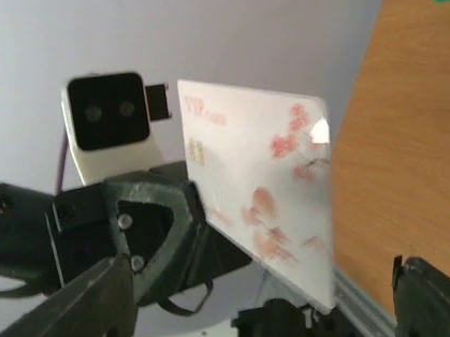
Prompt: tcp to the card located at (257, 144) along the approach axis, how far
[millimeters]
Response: 34

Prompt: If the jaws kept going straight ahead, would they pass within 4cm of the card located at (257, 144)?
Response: yes

